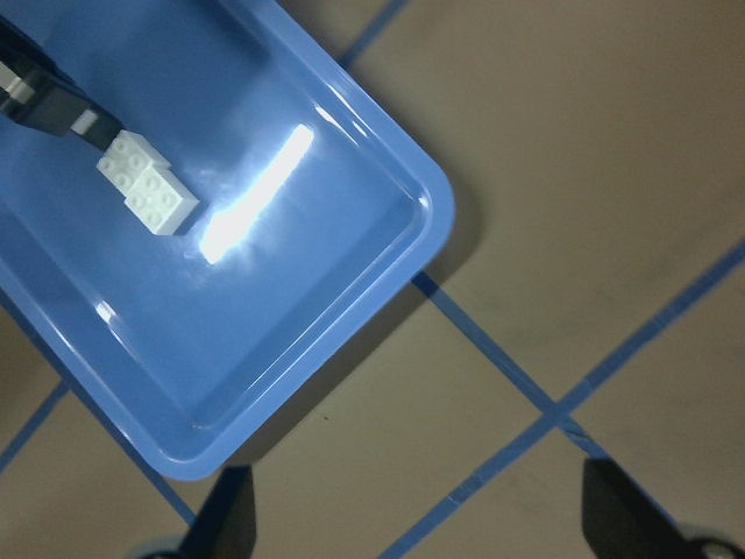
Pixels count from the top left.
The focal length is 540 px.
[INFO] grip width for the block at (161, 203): 3.9 cm.
